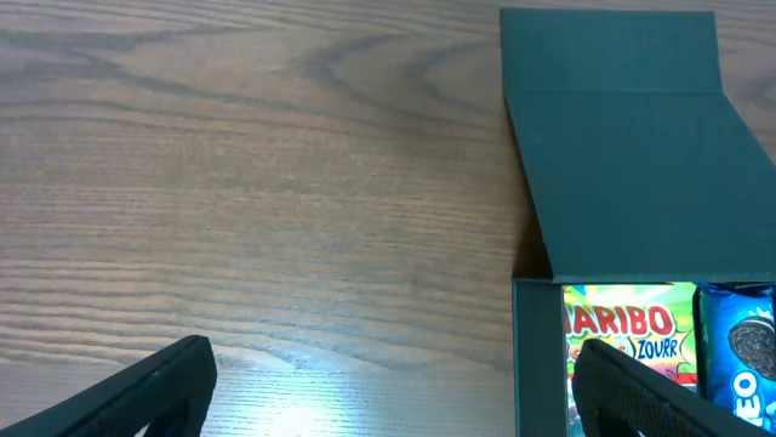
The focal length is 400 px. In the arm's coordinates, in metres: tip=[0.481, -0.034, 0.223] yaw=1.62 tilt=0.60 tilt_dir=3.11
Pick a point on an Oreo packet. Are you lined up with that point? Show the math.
Oreo packet: pixel (734, 305)
Where the gripper would land, going straight down: (375, 300)
Gap right in the picture ≈ 0.264 m
Gap up in the picture ≈ 0.000 m
Picture right, in the arm's axes = (cos(yaw), sin(yaw)) = (cos(1.62), sin(1.62)) = (-0.049, 0.999)
Picture up, in the arm's axes = (-sin(yaw), cos(yaw)) = (-0.999, -0.049)
Move = gap right × picture right + gap up × picture up = 0.264 × (-0.049, 0.999) + 0.000 × (-0.999, -0.049) = (-0.013, 0.264) m
Goal = tip + move = (0.481, -0.034) + (-0.013, 0.264) = (0.468, 0.230) m
Distance to move = √((-0.013)² + 0.264²) = 0.264 m
Lined up (within 0.02 m)? 0.264 ≥ 0.02, so no
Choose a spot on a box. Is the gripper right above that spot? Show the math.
Box: pixel (650, 170)
Where the gripper would land, going straight down: (375, 300)
Gap right in the picture ≈ 0.209 m
Gap up in the picture ≈ 0.101 m
Picture right, in the arm's axes = (cos(yaw), sin(yaw)) = (cos(1.62), sin(1.62)) = (-0.049, 0.999)
Picture up, in the arm's axes = (-sin(yaw), cos(yaw)) = (-0.999, -0.049)
Move = gap right × picture right + gap up × picture up = 0.209 × (-0.049, 0.999) + 0.101 × (-0.999, -0.049) = (-0.111, 0.204) m
Goal = tip + move = (0.481, -0.034) + (-0.111, 0.204) = (0.370, 0.170) m
Distance to move = √((-0.111)² + 0.204²) = 0.232 m
Lined up (within 0.02 m)? 0.232 ≥ 0.02, so no
